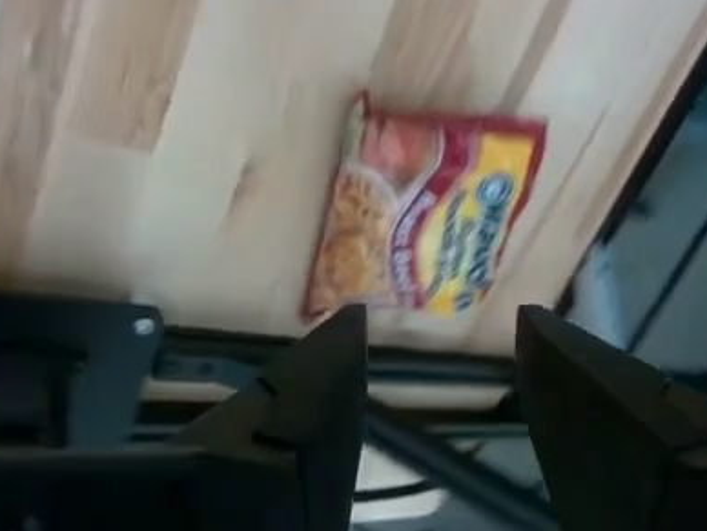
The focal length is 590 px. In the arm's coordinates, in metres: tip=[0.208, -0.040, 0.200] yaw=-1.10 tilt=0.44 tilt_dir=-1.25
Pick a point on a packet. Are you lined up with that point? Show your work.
Packet: at (438, 168)
Going straight down, the gripper lands at: (227, 110)
Gap right in the image ≈ 0.099 m
Gap up in the image ≈ -0.032 m
Image right, in the arm's axes = (cos(yaw), sin(yaw)) = (cos(-1.10), sin(-1.10)) = (0.454, -0.891)
Image up, in the arm's axes = (-sin(yaw), cos(yaw)) = (0.891, 0.454)
Move = gap right × image right + gap up × image up = 0.099 × (0.454, -0.891) + (-0.032) × (0.891, 0.454) = (0.016, -0.103) m
Target = tip + move = (0.208, -0.040) + (0.016, -0.103) = (0.224, -0.143) m
Length of the move = √(0.016² + (-0.103)²) = 0.104 m
Lined up (within 0.02 m)? 0.104 ≥ 0.02, so no
